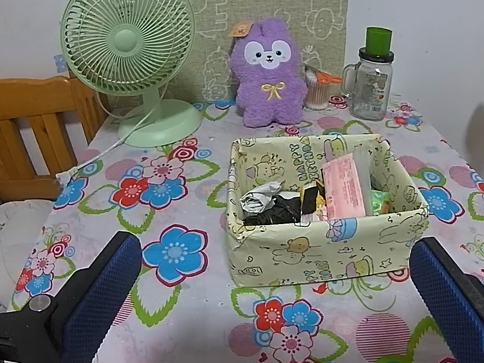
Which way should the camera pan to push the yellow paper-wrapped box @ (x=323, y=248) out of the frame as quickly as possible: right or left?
Left
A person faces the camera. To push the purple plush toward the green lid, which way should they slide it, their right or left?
Left
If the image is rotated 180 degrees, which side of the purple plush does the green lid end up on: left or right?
Left
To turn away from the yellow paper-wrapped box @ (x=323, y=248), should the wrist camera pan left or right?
Left
